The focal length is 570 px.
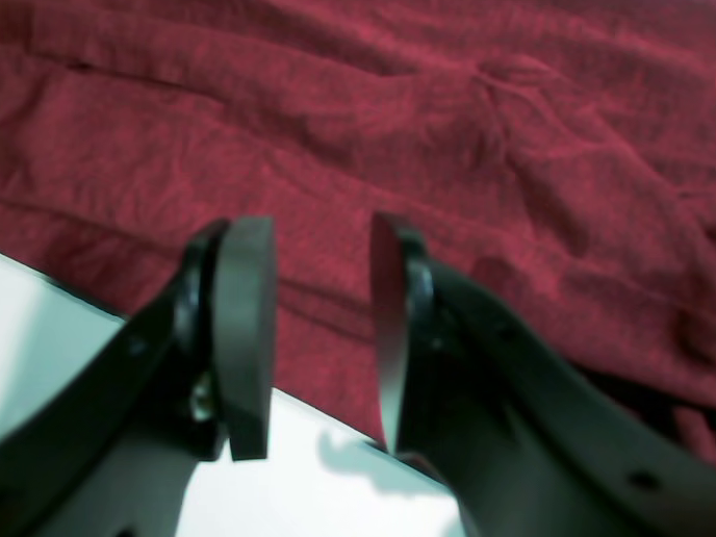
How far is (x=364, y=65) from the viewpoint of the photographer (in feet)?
0.878

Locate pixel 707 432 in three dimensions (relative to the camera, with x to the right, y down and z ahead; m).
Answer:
(0.116, 0.055, 0.198)

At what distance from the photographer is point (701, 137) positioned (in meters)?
0.225

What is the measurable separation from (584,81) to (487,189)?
62 mm

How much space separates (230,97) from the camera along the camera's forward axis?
27.3cm

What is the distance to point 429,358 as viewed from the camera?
88mm

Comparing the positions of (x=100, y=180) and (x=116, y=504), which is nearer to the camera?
(x=116, y=504)

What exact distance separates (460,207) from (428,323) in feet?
0.510

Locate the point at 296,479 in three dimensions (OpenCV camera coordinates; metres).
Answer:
(-0.026, 0.086, 0.229)

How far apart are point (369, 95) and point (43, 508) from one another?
23.3 cm

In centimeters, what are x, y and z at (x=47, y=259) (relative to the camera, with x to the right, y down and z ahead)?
(-15.6, -0.4, 27.4)

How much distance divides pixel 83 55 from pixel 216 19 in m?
0.077

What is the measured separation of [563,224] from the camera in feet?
0.725

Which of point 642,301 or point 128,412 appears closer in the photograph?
point 128,412

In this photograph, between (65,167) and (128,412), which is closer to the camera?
(128,412)

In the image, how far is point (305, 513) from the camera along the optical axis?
225 millimetres

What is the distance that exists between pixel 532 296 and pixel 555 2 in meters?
0.134

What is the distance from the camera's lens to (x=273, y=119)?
26.6 cm

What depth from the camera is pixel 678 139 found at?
0.227 metres

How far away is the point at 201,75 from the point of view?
280mm

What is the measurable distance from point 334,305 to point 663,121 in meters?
0.147
